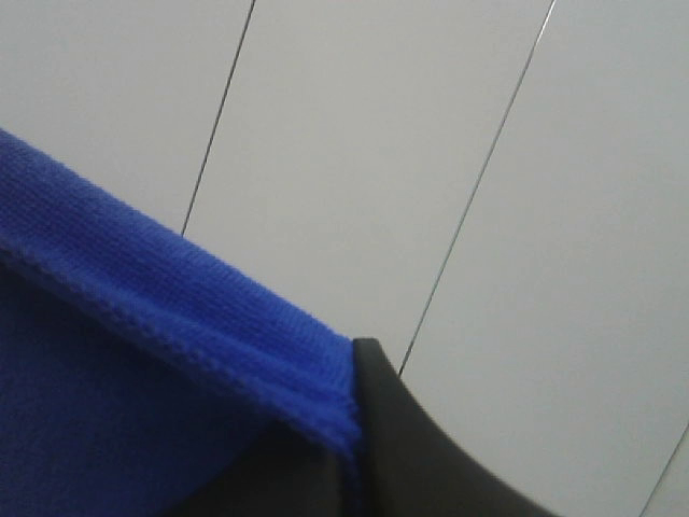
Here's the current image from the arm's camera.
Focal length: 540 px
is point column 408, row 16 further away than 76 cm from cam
No.
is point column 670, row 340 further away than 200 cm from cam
No.
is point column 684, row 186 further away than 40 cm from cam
Yes.
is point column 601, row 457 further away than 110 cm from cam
No.
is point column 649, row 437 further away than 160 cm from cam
No.
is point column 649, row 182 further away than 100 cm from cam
No.
